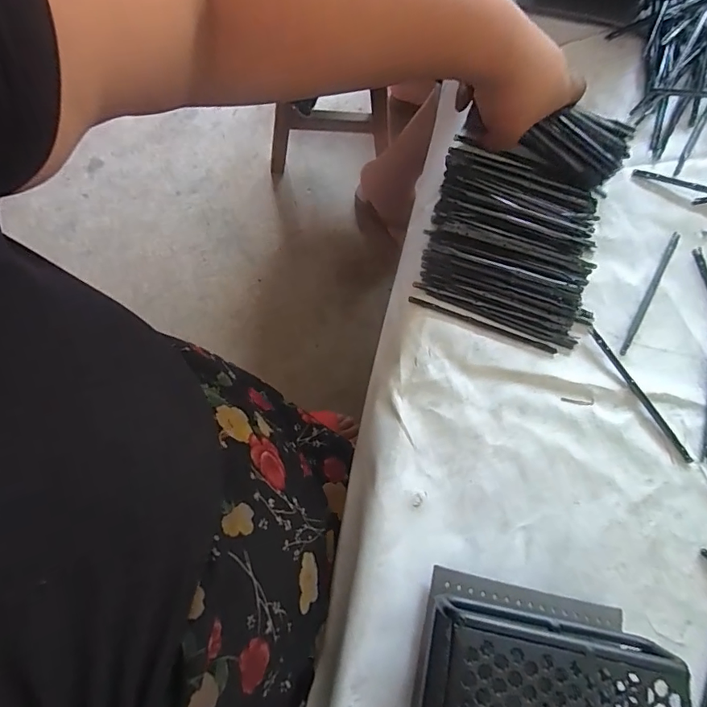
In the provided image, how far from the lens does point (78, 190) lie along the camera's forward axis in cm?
95.3

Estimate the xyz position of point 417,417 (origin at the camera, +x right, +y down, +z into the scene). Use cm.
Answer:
(5.4, 5.4, 38.4)

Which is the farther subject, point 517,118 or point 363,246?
point 363,246

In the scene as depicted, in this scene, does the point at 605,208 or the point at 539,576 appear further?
the point at 605,208

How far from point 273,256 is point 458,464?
0.695m

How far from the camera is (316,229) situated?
0.962 meters

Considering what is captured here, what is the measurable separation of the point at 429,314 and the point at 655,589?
0.276 metres

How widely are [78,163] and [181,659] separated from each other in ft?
3.407

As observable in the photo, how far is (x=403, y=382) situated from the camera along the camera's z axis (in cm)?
39.0

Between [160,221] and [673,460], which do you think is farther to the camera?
[160,221]

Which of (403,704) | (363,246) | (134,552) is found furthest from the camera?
(363,246)

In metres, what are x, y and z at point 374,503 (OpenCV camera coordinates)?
(0.017, 0.119, 0.363)

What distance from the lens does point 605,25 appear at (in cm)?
46.4

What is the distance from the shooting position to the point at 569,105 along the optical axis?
1.300 ft

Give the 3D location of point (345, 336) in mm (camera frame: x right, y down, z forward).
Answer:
(-15, -33, 905)

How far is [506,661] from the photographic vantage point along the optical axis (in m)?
0.265

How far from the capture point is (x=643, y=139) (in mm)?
443

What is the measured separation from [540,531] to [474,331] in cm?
17.0

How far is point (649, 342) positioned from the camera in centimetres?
40.1

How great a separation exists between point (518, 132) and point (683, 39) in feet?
0.769

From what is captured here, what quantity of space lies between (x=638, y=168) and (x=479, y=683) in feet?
1.466

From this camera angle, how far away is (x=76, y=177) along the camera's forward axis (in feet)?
3.121

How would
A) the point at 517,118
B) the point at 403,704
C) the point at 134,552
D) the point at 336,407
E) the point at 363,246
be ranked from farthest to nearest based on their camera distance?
the point at 363,246, the point at 336,407, the point at 517,118, the point at 403,704, the point at 134,552
